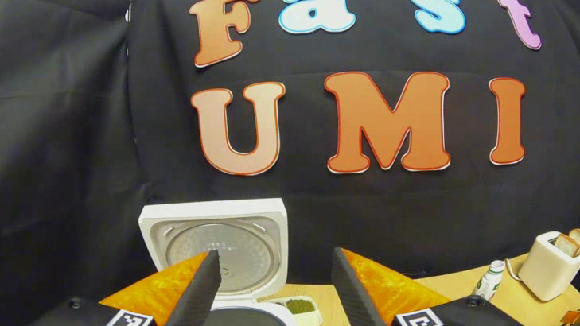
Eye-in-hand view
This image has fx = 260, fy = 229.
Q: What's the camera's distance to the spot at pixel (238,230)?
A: 36.8 cm
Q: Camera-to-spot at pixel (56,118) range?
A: 51.3 cm
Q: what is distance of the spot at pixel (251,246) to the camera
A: 38.2 cm
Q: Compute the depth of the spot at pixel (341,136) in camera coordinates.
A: 67.1 cm
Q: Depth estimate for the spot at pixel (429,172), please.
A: 64.1 cm
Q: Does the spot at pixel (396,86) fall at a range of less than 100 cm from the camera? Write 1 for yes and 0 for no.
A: 1
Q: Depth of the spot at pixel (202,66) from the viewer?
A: 76.5 cm
